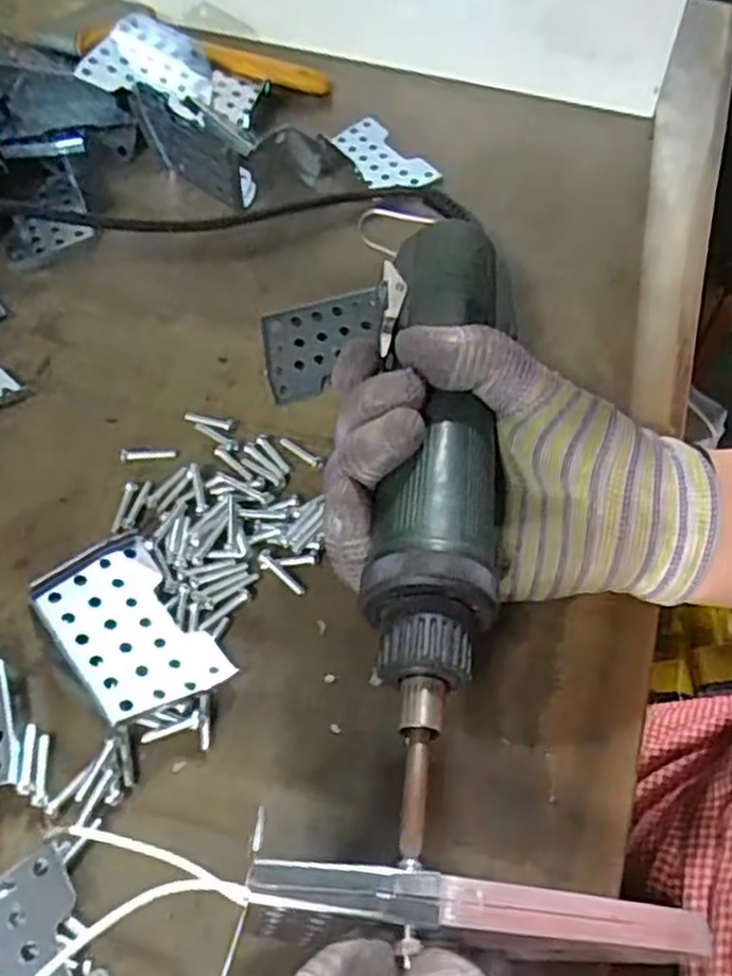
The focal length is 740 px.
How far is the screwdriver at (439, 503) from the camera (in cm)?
26.0
